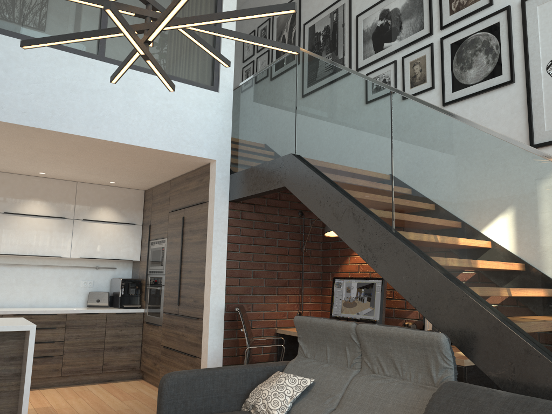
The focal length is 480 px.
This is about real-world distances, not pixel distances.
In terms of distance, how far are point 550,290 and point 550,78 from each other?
194 centimetres

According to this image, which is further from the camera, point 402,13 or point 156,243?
point 156,243

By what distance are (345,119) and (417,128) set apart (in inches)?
27.2

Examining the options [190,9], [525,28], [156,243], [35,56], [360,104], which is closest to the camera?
[360,104]

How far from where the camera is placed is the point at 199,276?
476 centimetres

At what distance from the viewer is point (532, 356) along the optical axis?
2.17 metres

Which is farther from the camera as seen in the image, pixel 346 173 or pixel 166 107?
pixel 166 107

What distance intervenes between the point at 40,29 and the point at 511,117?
3.86 m

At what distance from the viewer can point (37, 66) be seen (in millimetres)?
3900

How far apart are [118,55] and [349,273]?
3078 mm

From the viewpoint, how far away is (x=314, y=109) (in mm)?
3814

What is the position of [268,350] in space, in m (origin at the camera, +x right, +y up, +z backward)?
(-0.08, -1.45, -4.81)

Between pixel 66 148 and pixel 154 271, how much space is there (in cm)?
197

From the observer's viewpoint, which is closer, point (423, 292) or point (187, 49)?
point (423, 292)

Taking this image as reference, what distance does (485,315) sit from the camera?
238 cm

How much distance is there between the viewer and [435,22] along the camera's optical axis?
437 cm

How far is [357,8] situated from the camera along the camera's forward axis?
529cm

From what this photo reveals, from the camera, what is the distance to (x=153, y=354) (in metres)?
5.56

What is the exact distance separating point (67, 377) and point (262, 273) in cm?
262

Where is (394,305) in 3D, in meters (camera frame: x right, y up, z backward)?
(1.09, -0.91, -4.41)

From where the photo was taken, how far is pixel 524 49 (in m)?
3.60

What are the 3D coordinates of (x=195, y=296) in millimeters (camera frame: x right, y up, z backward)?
(-801, -898, -4785)

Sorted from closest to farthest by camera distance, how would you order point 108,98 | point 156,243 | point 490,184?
1. point 490,184
2. point 108,98
3. point 156,243
